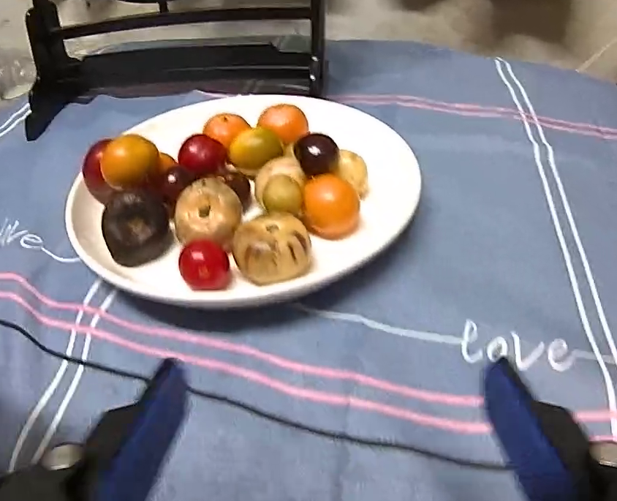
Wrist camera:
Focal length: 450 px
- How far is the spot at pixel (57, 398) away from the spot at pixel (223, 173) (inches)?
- Estimated: 7.6 inches.
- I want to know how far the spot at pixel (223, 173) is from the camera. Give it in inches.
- The depth is 12.8 inches.
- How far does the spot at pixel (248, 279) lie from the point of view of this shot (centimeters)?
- It's about 26.9 centimeters away.
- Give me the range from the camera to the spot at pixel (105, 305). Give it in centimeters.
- The spot at pixel (105, 305) sits about 26.3 centimeters away.
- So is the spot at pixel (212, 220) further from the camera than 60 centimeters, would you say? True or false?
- False.
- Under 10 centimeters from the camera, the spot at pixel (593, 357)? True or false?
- False.
